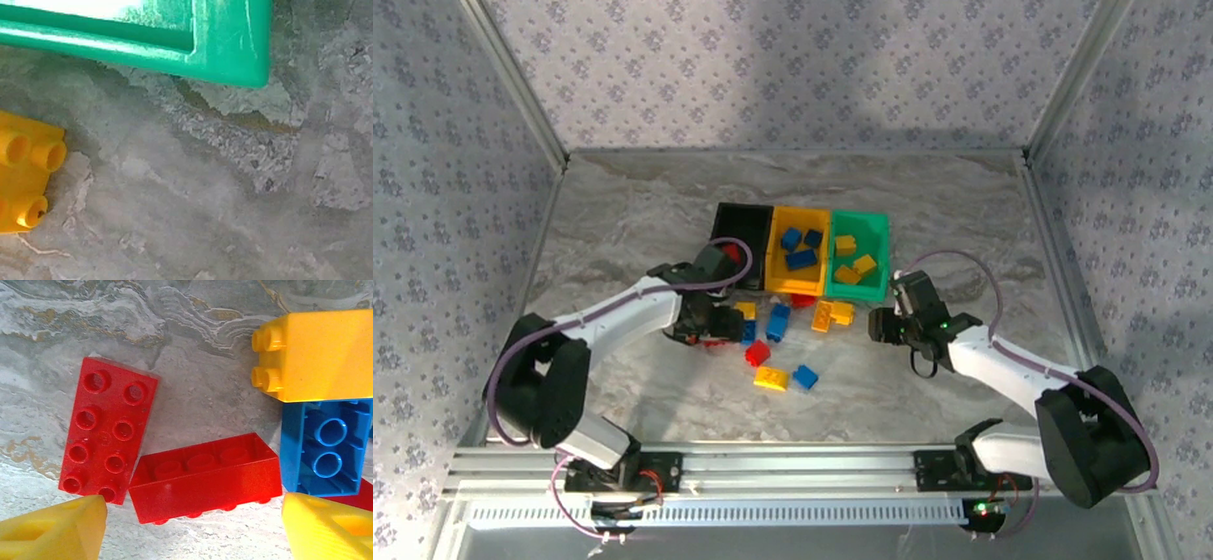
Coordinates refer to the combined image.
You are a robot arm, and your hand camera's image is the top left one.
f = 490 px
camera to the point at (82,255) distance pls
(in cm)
14.3 centimeters
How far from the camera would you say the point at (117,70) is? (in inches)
5.8 inches
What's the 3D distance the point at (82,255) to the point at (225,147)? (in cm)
5.1 centimeters
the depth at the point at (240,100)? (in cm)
13.4 centimeters
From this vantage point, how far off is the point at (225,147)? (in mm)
134 millimeters
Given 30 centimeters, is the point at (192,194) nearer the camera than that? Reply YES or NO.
YES
